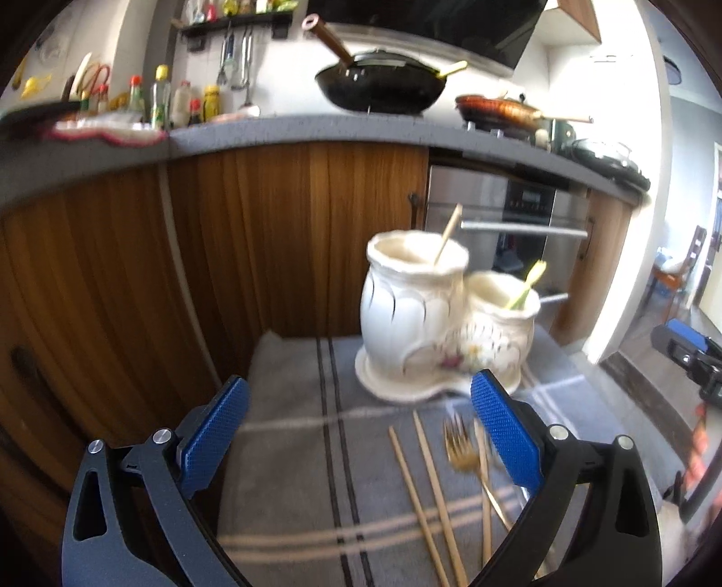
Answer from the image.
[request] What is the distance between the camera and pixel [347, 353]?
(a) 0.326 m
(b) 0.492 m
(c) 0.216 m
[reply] a
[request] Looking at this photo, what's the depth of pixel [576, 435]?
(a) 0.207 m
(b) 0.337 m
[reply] a
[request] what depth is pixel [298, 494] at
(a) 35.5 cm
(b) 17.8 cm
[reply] b
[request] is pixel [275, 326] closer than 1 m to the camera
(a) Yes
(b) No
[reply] a
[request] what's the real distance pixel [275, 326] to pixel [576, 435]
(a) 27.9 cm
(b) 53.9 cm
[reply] b
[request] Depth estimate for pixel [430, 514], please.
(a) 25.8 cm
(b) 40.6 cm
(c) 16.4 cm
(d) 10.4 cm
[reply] c
